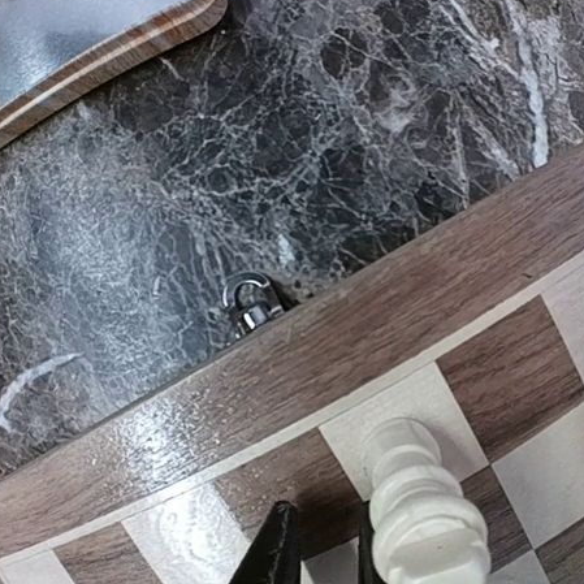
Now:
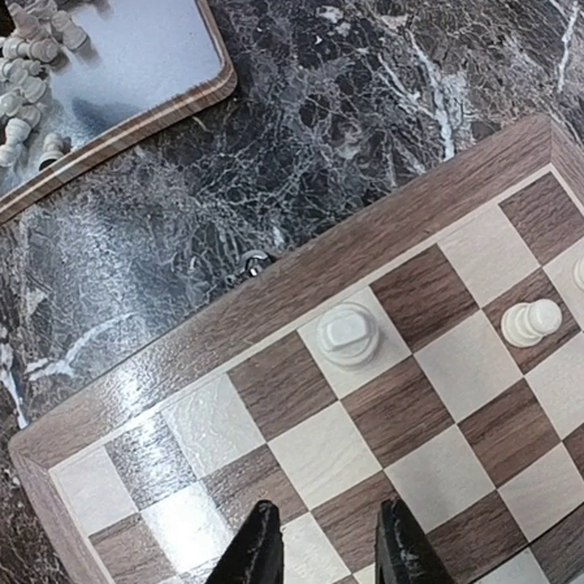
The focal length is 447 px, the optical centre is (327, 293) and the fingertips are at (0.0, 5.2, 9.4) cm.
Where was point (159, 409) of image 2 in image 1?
[119, 517]
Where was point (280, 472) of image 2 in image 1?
out of view
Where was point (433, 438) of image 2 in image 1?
[502, 569]
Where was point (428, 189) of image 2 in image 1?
[532, 203]
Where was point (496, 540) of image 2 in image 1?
out of view
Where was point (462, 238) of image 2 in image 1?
[575, 288]
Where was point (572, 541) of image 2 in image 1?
out of view
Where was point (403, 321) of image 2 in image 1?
[482, 418]
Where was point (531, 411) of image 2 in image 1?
out of view
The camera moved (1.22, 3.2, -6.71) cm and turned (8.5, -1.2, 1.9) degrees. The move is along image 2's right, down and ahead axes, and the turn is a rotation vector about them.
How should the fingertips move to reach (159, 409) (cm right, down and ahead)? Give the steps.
In image 1: (119, 517)
Lens distortion: too large to triangulate
Estimated depth ≈ 15.8 cm
Right of the camera ≈ -6.4 cm
Down from the camera ≈ 4.4 cm
Offset = (right, down, depth) − fingertips = (-6.4, 4.4, 15.8) − (0.0, 5.2, 9.4) = (-6.4, -0.8, 6.4) cm
Is that point where the fingertips would close? no
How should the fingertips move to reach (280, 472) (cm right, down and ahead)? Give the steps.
In image 1: out of view, so can't triangulate
Estimated depth ≈ 15.1 cm
Right of the camera ≈ -1.7 cm
Down from the camera ≈ 6.4 cm
Offset = (right, down, depth) − fingertips = (-1.7, 6.4, 15.1) − (0.0, 5.2, 9.4) = (-1.7, 1.2, 5.7) cm
Is that point where the fingertips would close? no
